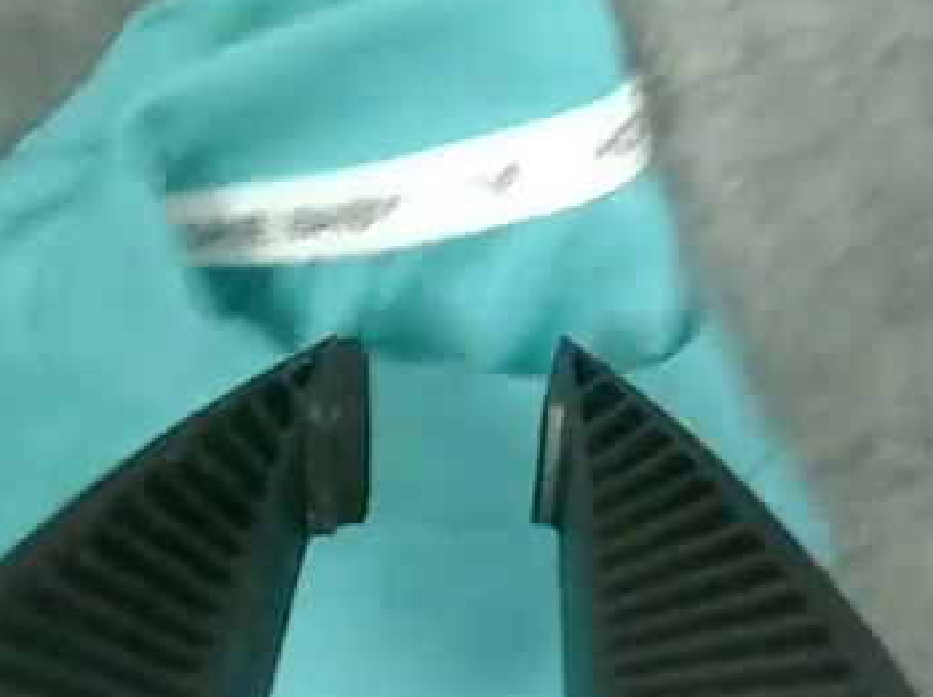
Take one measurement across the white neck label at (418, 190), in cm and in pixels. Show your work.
Physical size ≈ 5.7 cm
Edge pixels: (183, 249), (647, 133)
Apparent size = √((647 - 183)² + (249 - 133)²) = 478 px
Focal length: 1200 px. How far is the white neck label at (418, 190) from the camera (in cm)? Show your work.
Depth = focal length · physical size / apparent size = 1200 · 5.7 / 478 = 14.3 cm
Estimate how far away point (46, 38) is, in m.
0.138
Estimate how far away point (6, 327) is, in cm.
13.5
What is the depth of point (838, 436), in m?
0.164
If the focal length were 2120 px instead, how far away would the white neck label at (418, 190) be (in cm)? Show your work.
Depth = focal length · physical size / apparent size = 2120 · 5.7 / 478 = 25.3 cm
